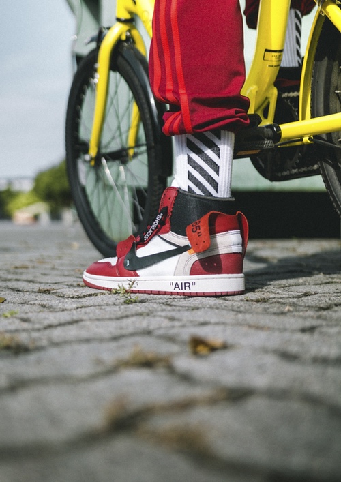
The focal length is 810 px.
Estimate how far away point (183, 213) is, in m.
1.567
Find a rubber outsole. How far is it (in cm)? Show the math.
Location: (172, 285)
Edges: (84, 283), (244, 286)
Span in pixels = √((244 - 84)² + (286 - 283)²) = 160 px
Actual span ≈ 30.8 cm
Depth = focal length · actual span / span in pixels = 810 · 30.8 / 160 = 155.9 cm
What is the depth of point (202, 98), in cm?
148.3
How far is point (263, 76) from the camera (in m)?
1.699
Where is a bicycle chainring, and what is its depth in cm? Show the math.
Location: (288, 155)
Edges: (286, 180), (288, 91)
Span in pixels = √((288 - 286)² + (180 - 91)²) = 89 px
Actual span ≈ 19.5 cm
Depth = focal length · actual span / span in pixels = 810 · 19.5 / 89 = 177.5 cm
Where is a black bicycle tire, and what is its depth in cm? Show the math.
Location: (151, 132)
Edges: (110, 255), (123, 42)
Span in pixels = √((123 - 110)² + (255 - 42)²) = 213 px
Actual span ≈ 50.0 cm
Depth = focal length · actual span / span in pixels = 810 · 50.0 / 213 = 190.1 cm
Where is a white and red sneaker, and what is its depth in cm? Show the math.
Location: (180, 251)
Edges: (83, 280), (247, 230)
Span in pixels = √((247 - 83)² + (280 - 230)²) = 171 px
Actual span ≈ 33.1 cm
Depth = focal length · actual span / span in pixels = 810 · 33.1 / 171 = 156.8 cm
